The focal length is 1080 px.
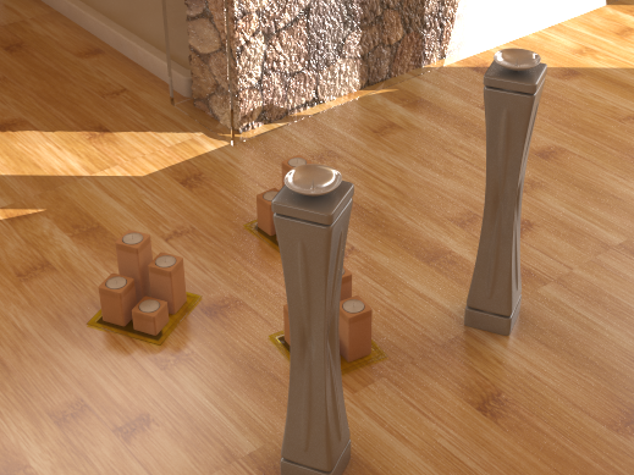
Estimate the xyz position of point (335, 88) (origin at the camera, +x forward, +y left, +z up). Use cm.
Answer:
(242, -4, 34)

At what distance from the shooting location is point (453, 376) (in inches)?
67.0

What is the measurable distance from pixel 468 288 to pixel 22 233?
0.83m

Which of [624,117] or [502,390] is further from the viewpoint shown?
[624,117]

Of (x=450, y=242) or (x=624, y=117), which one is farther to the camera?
(x=624, y=117)

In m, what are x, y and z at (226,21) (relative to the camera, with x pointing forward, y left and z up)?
(2.15, 0.18, 0.43)

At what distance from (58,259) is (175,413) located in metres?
0.47

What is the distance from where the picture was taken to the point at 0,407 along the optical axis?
1.66 meters

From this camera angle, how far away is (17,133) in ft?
7.74

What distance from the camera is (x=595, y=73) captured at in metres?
2.58

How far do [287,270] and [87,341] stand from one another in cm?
58

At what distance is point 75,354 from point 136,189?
0.50 m

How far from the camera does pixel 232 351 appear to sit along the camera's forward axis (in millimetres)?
1757

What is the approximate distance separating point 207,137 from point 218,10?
305 mm

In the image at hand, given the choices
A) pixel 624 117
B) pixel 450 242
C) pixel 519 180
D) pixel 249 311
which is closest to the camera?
pixel 519 180

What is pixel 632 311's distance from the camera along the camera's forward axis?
6.01ft

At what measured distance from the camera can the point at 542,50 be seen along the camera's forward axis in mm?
2696

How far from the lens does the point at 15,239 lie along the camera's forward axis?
6.63 feet

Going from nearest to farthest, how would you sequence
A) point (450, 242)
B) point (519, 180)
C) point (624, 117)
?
point (519, 180), point (450, 242), point (624, 117)

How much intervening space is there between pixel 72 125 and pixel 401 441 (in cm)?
117

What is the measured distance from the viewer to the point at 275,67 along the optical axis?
2.28 meters

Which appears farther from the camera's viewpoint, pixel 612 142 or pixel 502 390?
pixel 612 142

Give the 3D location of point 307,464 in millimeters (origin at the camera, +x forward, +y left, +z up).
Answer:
(1494, 13, -308)
